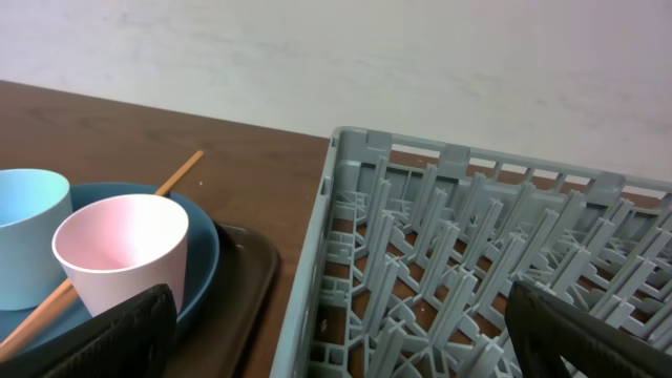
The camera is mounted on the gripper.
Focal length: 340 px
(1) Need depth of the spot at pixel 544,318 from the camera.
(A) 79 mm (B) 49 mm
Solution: A
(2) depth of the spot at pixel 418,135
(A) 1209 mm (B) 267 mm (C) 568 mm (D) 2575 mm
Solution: C
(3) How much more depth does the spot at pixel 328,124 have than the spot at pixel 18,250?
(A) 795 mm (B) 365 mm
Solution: B
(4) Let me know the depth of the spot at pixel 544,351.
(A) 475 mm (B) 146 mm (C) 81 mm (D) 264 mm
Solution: C
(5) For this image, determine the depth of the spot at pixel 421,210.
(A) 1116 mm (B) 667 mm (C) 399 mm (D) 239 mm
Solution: C
